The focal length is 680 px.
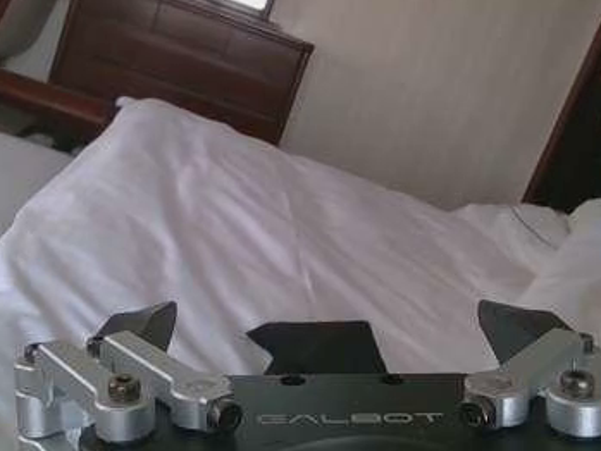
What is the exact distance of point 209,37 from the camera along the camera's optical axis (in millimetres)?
3139

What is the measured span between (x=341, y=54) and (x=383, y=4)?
0.351m

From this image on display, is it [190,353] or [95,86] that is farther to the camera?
[95,86]

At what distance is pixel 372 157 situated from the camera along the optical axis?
3.889 metres

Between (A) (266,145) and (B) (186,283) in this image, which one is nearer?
(B) (186,283)

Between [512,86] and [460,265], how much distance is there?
273.5cm

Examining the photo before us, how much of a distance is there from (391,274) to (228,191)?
1.086 feet

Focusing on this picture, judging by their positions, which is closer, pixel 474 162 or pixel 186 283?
pixel 186 283

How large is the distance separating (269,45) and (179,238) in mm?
2383

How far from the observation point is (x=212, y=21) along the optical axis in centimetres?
312.1

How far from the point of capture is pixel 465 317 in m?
1.112

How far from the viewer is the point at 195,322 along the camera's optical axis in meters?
0.758

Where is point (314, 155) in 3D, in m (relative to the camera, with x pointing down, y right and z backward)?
(-0.400, 0.078, -3.854)

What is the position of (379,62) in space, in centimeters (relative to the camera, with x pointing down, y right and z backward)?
(-90.7, 44.1, -372.1)

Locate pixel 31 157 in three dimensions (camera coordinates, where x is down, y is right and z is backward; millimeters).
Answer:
(-159, -627, -1565)

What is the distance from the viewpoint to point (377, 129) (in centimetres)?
384.1

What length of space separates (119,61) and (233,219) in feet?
7.391

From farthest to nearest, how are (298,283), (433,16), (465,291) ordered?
(433,16)
(465,291)
(298,283)

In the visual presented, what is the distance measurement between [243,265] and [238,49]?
94.11 inches

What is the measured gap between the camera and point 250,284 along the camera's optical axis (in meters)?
0.908

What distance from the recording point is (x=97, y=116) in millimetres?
1716

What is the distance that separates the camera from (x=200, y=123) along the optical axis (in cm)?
171.7

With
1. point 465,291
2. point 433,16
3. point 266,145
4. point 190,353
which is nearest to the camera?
point 190,353
